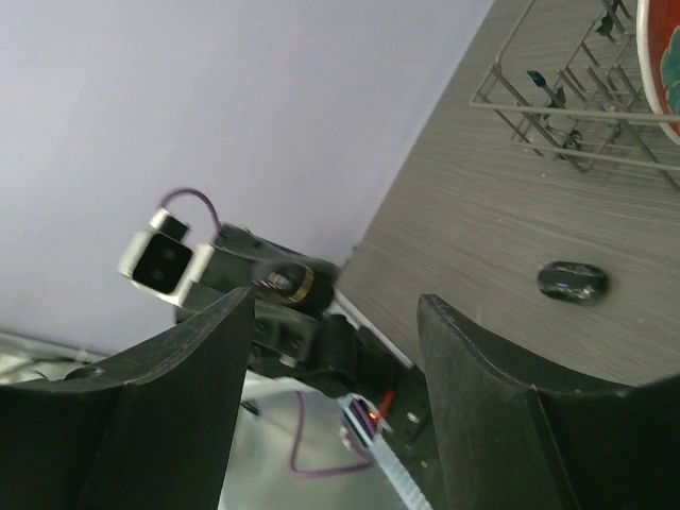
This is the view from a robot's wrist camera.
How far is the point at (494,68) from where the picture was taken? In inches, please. 15.7
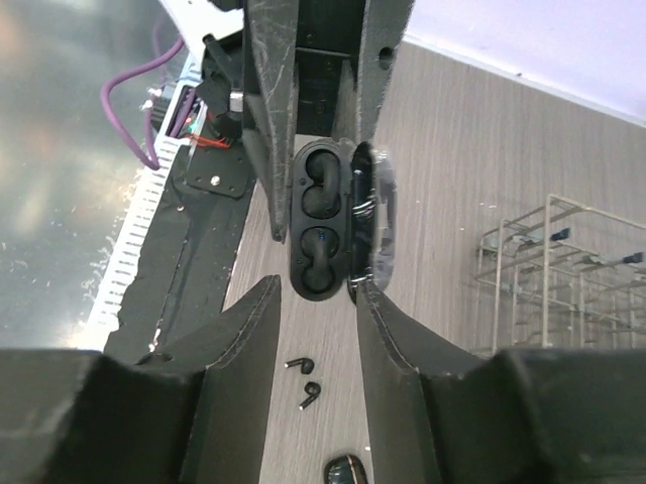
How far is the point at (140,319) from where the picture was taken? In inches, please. 16.4
